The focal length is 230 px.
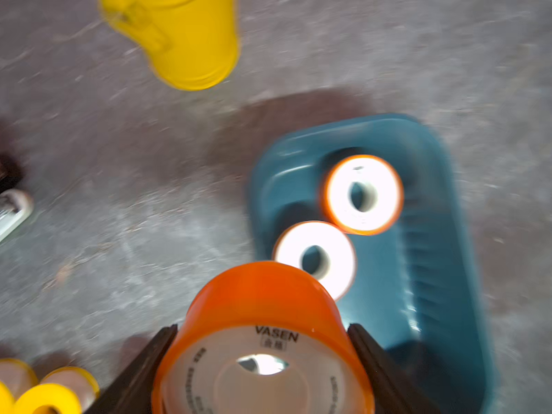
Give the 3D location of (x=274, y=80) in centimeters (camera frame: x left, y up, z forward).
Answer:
(0.3, 12.4, 24.1)

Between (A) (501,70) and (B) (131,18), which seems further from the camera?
(A) (501,70)

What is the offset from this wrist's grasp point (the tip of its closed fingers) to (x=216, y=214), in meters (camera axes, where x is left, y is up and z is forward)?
(0.053, 0.043, 0.134)

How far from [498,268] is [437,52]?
0.758 feet

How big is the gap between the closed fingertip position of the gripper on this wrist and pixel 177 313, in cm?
16.2

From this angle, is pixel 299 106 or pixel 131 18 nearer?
pixel 131 18

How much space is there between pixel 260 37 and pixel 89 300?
11.76 inches

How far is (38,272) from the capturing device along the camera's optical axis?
0.204 m

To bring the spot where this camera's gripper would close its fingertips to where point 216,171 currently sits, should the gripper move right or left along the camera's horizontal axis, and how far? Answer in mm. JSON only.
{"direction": "left", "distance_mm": 54}

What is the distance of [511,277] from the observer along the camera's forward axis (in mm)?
273

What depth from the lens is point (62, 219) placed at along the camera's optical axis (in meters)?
0.209

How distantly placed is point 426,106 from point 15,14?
42.7cm

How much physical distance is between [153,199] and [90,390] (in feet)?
0.566

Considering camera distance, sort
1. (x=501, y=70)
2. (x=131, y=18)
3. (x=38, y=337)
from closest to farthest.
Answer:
(x=131, y=18)
(x=38, y=337)
(x=501, y=70)

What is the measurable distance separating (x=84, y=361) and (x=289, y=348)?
255 mm

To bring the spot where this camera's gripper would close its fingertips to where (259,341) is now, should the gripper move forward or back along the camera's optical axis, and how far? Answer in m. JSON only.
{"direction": "back", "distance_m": 0.030}

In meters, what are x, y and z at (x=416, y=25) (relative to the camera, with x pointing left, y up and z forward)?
(-0.154, 0.187, 0.265)

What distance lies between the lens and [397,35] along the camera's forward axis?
26.2cm

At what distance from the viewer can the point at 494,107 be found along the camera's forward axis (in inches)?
10.85

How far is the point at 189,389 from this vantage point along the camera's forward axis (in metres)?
0.067

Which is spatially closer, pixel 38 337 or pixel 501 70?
pixel 38 337

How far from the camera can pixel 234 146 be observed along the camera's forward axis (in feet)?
0.765

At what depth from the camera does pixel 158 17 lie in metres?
0.140

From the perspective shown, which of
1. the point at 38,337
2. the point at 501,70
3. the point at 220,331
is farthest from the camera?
the point at 501,70

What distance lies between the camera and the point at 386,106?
0.845ft

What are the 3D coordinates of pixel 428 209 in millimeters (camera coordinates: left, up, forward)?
(-133, -2, 215)

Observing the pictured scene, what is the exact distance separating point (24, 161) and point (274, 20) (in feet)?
0.922
